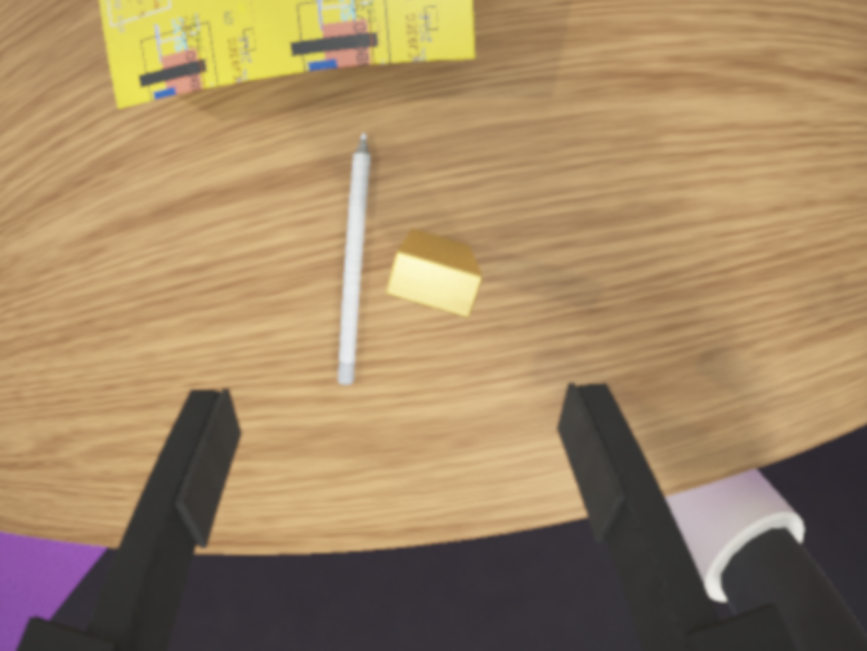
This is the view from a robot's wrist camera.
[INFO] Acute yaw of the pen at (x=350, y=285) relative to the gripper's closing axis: 84°
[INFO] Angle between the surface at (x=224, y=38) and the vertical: 73°
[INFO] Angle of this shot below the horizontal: 73°
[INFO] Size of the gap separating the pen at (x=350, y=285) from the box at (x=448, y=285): 2 cm
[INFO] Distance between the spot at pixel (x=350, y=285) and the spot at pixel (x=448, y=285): 9 cm
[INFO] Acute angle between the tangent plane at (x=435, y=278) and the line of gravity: 90°
